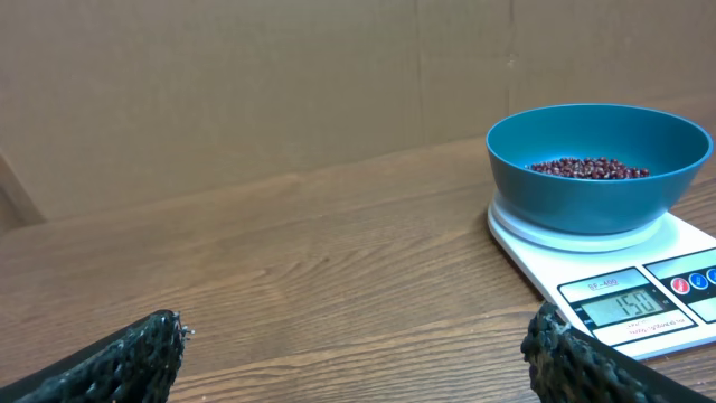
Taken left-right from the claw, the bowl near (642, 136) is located 27.1 centimetres right.
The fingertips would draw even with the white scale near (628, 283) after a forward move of 15.0 centimetres.
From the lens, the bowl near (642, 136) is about 34.6 centimetres away.
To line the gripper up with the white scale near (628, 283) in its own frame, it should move 20.6 centimetres right and 10.5 centimetres down.
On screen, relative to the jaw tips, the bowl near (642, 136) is higher.
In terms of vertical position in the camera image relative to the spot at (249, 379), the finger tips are further up.
